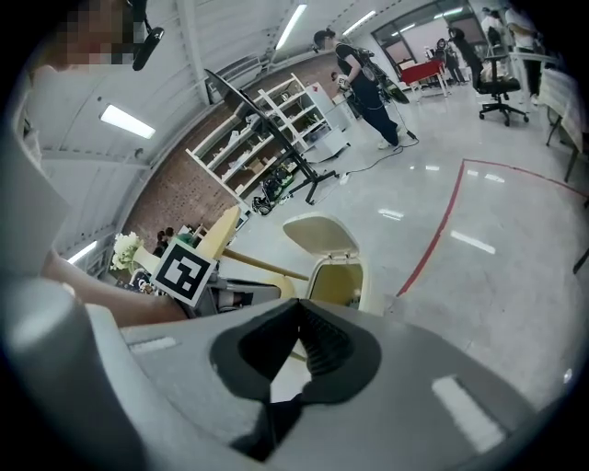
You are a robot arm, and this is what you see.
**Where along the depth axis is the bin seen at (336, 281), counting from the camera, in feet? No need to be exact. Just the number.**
2

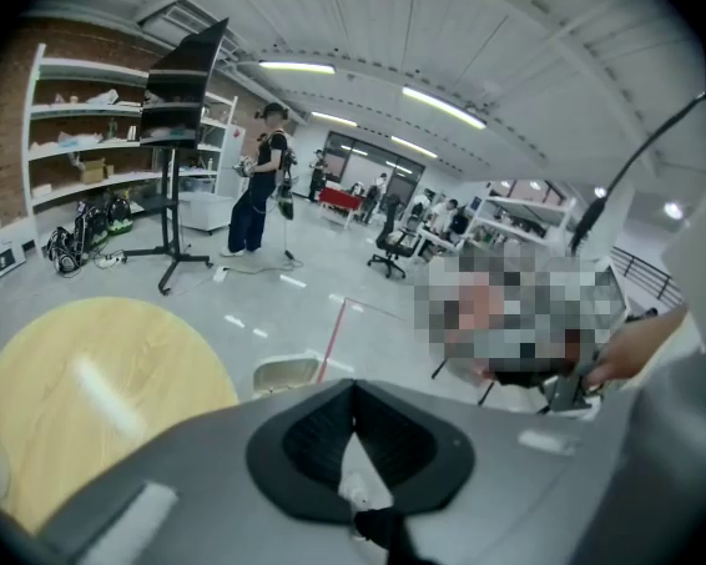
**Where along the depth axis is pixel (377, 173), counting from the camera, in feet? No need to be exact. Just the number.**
18

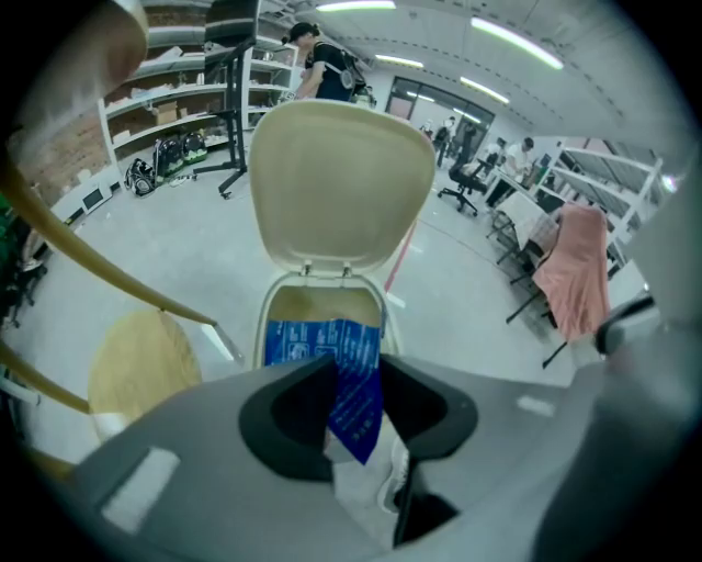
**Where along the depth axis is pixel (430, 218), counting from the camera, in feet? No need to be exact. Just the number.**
5

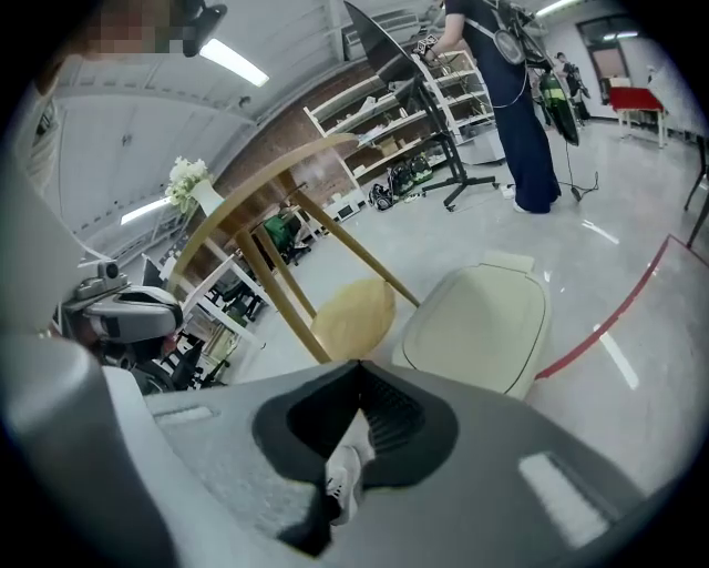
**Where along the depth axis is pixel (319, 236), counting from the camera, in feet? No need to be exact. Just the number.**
11

